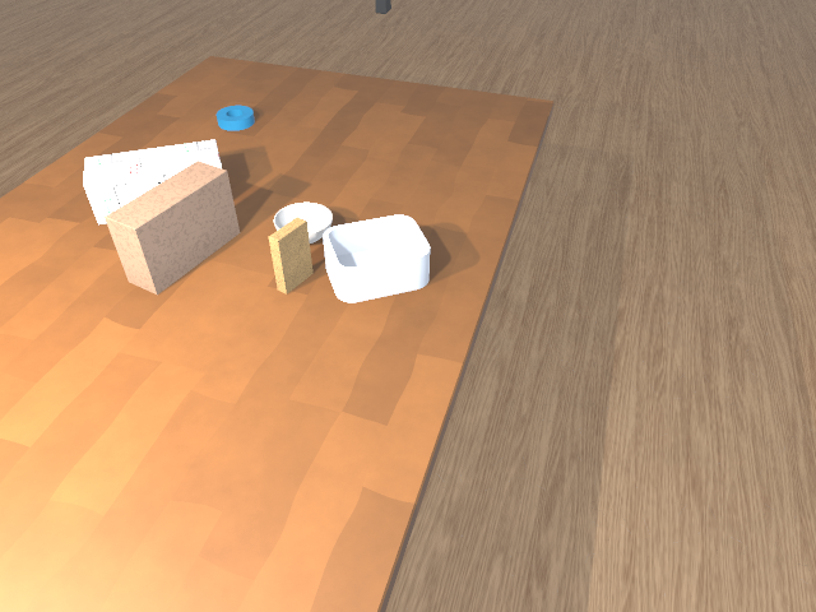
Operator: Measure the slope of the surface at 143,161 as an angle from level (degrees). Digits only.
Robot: 0
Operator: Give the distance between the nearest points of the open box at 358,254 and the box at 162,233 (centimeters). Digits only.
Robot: 15.2
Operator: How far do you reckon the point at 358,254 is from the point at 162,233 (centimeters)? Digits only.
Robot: 25.6
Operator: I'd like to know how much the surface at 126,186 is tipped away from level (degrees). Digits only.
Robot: 90
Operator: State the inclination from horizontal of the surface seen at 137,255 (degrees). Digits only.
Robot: 89
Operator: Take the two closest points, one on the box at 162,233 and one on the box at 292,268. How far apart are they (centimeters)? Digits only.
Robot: 12.9
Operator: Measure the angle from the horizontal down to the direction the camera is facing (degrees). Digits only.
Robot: 42
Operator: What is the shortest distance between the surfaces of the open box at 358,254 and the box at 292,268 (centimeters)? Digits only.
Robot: 1.9
